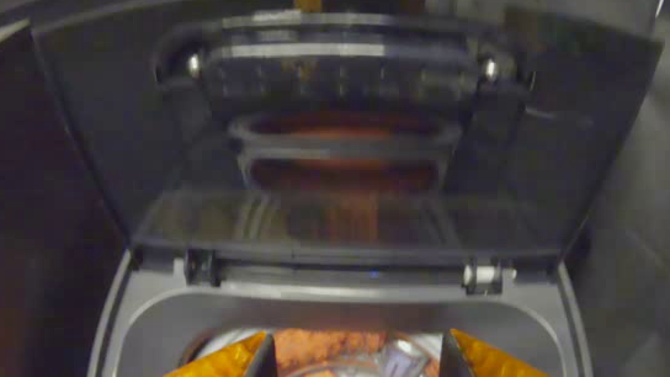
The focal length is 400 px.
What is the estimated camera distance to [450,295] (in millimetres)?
310

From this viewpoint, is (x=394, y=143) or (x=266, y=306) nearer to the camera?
(x=394, y=143)

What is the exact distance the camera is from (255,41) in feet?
0.598

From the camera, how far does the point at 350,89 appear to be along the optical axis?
0.200 m

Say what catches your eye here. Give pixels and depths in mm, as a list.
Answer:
- grey top-loading washing machine (152, 327): 292 mm
- dark translucent lid (347, 118): 215 mm

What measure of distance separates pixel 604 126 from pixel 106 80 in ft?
1.004

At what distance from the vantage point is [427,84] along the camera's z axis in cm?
19.4

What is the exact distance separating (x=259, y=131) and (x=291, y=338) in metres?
0.215

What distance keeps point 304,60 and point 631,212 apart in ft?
2.088

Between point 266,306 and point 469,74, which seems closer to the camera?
point 469,74

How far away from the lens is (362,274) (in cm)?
33.0

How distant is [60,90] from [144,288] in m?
0.206

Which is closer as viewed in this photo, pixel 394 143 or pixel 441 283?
pixel 394 143

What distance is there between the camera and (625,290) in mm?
548

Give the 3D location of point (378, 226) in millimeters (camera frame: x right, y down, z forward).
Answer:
(31, 31, 285)

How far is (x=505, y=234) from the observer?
285 millimetres

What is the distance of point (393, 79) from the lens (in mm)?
194

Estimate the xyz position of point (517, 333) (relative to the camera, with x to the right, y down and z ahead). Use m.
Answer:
(0.152, 0.142, 0.290)
